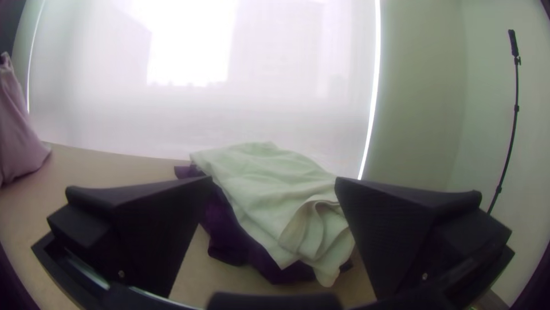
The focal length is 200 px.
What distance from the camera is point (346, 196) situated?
3.54 inches

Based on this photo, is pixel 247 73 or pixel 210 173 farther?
pixel 247 73

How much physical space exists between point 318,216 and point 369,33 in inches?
31.24

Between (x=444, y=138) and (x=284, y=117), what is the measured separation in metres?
0.541

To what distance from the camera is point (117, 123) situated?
1.846ft

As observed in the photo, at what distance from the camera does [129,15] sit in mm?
492

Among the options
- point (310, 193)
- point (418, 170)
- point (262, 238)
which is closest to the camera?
point (262, 238)

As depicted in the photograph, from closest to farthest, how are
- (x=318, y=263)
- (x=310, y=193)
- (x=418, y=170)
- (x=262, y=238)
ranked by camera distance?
1. (x=318, y=263)
2. (x=262, y=238)
3. (x=310, y=193)
4. (x=418, y=170)

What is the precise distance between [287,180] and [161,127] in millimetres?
539

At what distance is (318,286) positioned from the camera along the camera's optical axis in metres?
0.174

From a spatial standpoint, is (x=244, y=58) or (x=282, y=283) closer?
(x=282, y=283)

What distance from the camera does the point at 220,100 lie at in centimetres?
63.0

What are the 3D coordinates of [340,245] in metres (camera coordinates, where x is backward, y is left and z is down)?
(-0.156, -0.061, 0.107)

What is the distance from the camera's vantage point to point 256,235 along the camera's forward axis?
18.2 cm

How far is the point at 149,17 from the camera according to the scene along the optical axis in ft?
1.691

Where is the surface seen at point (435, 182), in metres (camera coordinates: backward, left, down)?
(-0.437, -0.488, 0.156)

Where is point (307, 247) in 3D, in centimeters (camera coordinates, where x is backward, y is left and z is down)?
(-15.3, -2.9, 10.3)

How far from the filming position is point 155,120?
0.594 metres

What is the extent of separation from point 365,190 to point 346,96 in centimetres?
70.4

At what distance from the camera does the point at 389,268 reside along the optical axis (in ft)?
0.168

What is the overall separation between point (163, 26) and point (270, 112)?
0.501 metres

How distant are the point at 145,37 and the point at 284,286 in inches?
30.84
